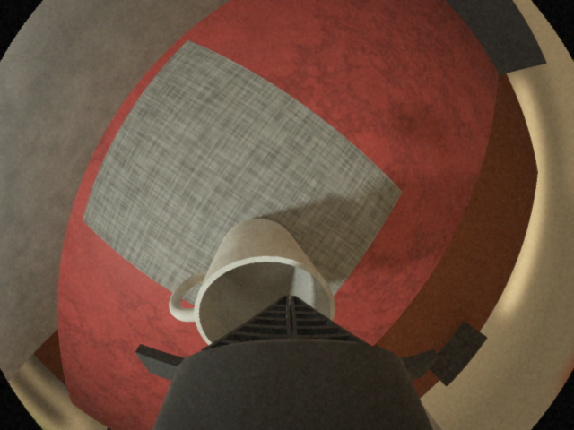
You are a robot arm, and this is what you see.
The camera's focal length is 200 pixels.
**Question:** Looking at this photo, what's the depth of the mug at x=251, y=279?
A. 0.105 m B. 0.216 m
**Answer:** B.

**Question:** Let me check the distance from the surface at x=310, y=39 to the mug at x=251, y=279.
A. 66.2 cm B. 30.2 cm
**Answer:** B.

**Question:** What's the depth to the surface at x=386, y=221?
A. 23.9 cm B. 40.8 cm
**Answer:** A.

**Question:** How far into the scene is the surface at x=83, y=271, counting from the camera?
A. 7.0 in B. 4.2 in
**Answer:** A.

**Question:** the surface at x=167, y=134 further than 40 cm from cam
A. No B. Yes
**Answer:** A.

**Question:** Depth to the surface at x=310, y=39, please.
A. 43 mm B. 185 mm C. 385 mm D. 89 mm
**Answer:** B.

